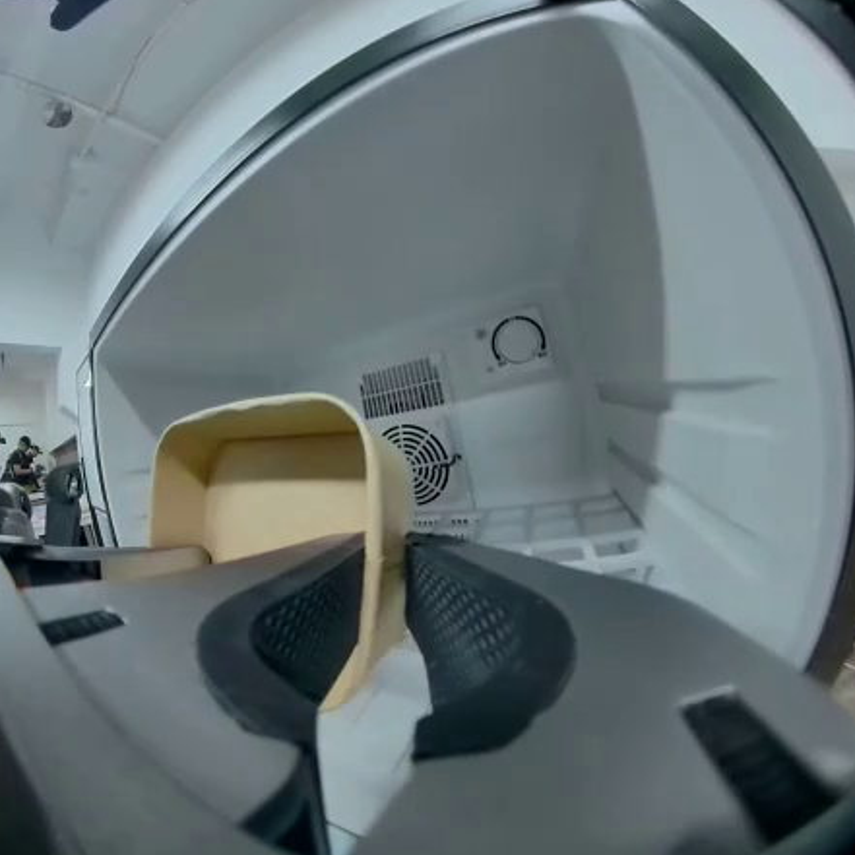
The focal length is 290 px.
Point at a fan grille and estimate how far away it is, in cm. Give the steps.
Pixel: (429, 460)
Opposite edges: (411, 425), (442, 491)
Span in the image = sqrt((442 - 411)^2 + (491 - 425)^2) = 73 px
True span: about 7.2 cm
Depth = focal length * true span / span in the image = 290 * 7.2 / 73 = 28.6 cm
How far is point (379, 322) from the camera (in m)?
0.259
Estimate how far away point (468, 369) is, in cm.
26.5
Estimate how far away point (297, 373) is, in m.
0.336
